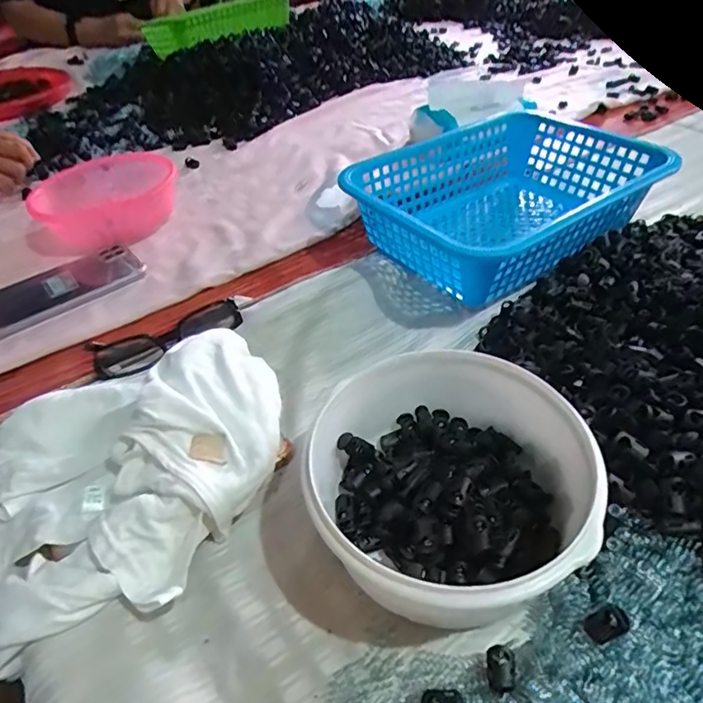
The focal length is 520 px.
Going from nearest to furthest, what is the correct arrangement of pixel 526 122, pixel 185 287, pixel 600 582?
pixel 600 582, pixel 185 287, pixel 526 122

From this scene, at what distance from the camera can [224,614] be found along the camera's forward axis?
0.307 metres

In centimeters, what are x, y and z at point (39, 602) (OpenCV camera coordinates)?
(-17.8, 14.3, 29.5)

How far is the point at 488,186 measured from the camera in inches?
25.55

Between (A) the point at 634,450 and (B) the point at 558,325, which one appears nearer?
(A) the point at 634,450

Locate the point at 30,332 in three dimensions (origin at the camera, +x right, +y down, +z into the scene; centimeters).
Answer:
(-33.6, -2.0, 54.3)

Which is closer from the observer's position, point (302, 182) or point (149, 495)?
point (149, 495)

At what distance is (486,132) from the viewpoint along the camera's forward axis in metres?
0.612

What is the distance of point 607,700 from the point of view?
0.797ft

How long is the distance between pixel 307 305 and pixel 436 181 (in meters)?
0.239

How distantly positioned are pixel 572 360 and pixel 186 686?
32.4cm

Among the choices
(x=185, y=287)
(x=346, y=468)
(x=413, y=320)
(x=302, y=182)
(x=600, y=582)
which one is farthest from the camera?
(x=302, y=182)

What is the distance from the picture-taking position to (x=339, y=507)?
13.32 inches

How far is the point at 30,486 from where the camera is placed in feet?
1.201

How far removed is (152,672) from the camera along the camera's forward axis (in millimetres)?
279

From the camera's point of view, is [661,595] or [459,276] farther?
[459,276]

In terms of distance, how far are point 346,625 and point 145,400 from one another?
19.2cm

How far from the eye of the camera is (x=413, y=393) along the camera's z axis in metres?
0.365

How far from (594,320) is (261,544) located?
307mm

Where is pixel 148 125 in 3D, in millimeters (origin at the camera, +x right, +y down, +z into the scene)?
(-385, -429, 986)

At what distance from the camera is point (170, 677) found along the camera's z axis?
0.278 m

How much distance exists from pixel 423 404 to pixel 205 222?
450mm

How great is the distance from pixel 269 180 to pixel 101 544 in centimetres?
55.8
